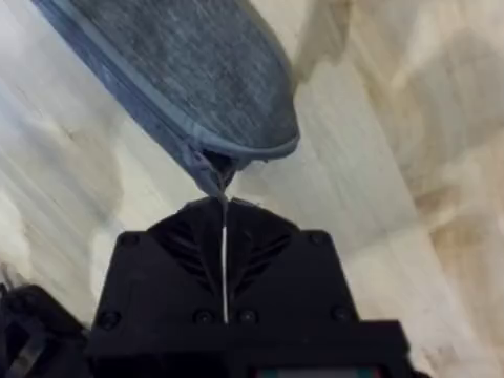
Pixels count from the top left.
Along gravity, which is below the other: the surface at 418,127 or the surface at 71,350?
Of the surface at 418,127 and the surface at 71,350, the surface at 418,127 is lower.
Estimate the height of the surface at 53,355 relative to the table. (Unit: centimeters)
Relative to the table, the height of the surface at 53,355 is 2.8 cm.
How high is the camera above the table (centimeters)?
The camera is 24.9 cm above the table.
